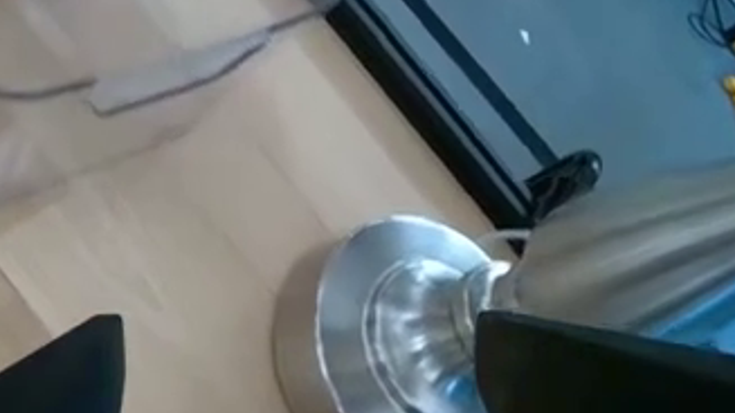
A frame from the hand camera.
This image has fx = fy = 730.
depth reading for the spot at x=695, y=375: 0.077 m.
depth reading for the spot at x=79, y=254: 0.292 m.
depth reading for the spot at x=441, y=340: 0.313 m.
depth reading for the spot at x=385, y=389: 0.307 m.
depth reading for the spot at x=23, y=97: 0.304 m.
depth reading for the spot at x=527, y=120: 1.977 m.
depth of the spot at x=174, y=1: 0.374 m.
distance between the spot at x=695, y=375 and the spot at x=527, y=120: 1.950 m.
